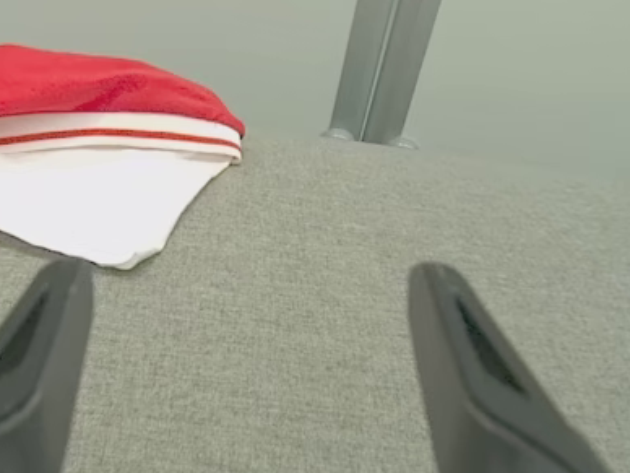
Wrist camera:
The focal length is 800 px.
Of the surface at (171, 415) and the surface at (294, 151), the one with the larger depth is the surface at (294, 151).
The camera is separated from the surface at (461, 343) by 9.0 cm.
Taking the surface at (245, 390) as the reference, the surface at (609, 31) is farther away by 49.1 cm.
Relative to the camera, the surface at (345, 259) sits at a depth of 33.6 cm.
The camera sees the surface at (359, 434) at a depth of 25.3 cm.
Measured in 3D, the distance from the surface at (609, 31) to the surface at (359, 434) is 60.8 cm.
